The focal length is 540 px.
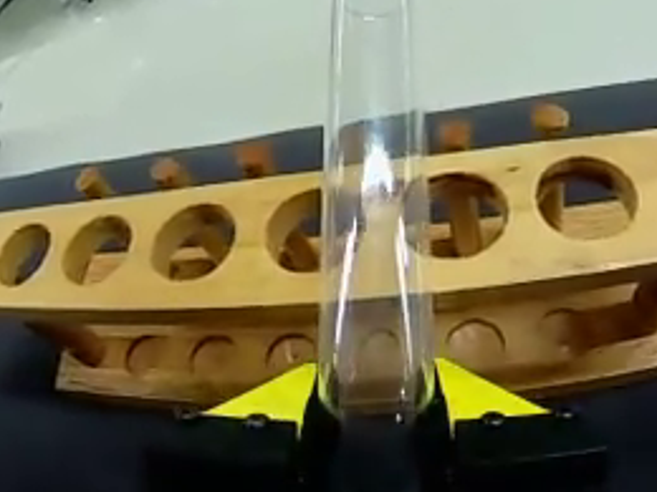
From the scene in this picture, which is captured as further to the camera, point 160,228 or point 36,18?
point 36,18

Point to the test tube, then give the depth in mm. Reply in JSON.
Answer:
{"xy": [375, 193], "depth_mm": 103}

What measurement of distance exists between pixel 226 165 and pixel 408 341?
0.17 m

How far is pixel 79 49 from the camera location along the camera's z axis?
2127mm

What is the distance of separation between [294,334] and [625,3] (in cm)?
183.9

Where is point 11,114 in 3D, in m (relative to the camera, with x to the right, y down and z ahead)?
(-1.381, -0.507, 1.958)

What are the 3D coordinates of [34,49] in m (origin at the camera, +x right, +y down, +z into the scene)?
(-1.544, -0.940, 2.309)

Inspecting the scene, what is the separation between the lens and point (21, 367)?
216 millimetres

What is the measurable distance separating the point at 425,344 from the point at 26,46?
2975 mm

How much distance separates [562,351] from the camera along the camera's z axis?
15.5 centimetres

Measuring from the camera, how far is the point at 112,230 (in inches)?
5.43

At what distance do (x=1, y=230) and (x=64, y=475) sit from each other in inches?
4.00

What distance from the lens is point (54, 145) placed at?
172.7cm

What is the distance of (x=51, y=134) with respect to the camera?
176.9cm

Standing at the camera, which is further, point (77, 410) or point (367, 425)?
point (77, 410)

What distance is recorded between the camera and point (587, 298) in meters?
0.16

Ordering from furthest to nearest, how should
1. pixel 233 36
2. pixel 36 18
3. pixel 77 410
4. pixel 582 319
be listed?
pixel 36 18, pixel 233 36, pixel 77 410, pixel 582 319

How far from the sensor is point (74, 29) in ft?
7.53
